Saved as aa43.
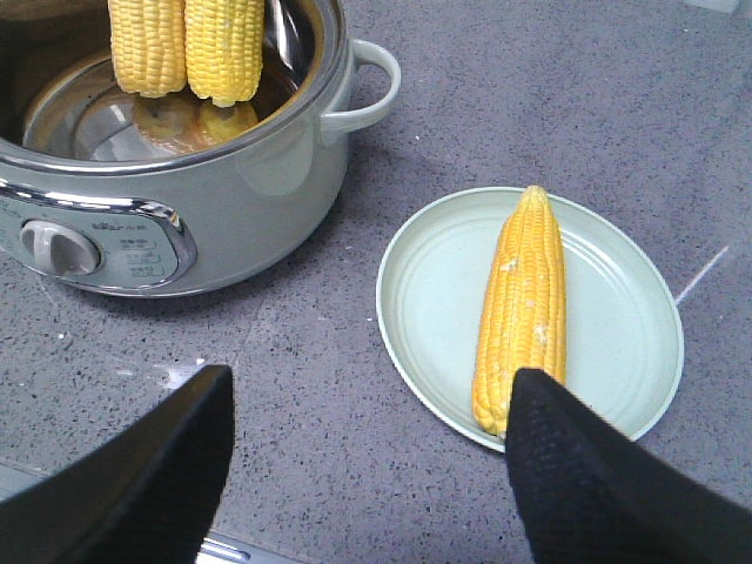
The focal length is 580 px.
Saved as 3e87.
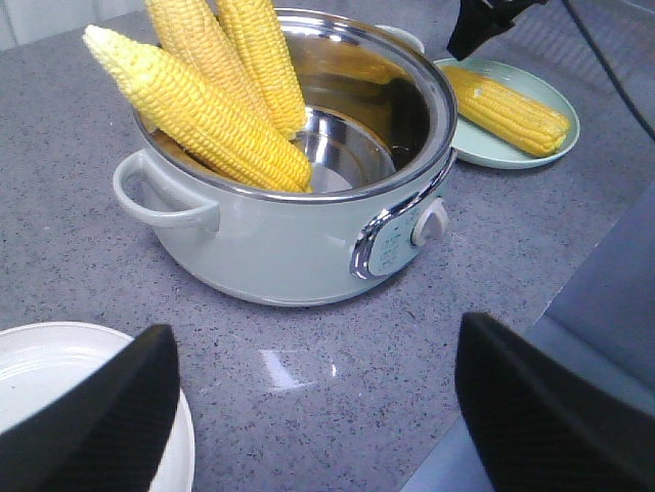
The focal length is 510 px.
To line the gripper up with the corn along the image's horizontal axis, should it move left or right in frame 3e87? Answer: Left
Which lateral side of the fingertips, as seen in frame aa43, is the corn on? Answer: Right
